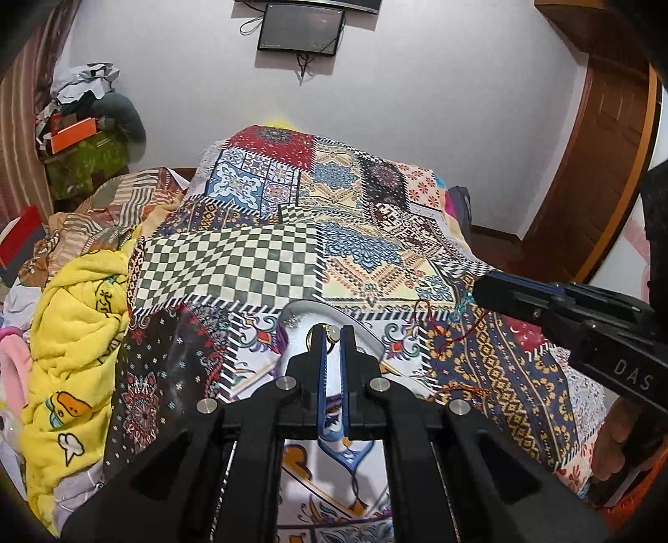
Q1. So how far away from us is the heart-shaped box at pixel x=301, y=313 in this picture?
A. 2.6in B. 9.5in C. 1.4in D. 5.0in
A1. B

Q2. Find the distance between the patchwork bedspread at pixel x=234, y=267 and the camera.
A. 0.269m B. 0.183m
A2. A

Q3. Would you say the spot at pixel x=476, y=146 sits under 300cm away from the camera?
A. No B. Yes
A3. B

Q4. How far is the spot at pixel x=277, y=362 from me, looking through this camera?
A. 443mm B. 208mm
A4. B

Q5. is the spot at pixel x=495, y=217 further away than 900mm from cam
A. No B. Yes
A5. B

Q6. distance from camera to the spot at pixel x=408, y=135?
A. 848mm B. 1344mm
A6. B

